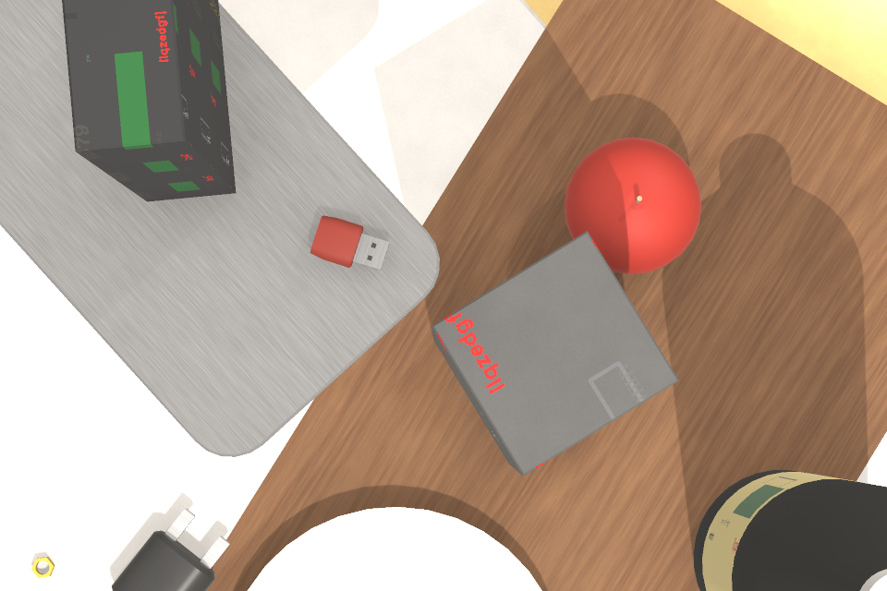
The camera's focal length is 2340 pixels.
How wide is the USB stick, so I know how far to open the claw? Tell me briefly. Something like 1.7 cm.
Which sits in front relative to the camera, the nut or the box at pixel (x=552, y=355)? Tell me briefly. Going with the box.
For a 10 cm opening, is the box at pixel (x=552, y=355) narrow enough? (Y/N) Y
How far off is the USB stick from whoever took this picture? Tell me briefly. 94.1 cm, roughly.
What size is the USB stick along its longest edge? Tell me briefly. 2.9 cm, roughly.
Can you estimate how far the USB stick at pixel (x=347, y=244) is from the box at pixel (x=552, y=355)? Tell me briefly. It comes to 9.6 cm.
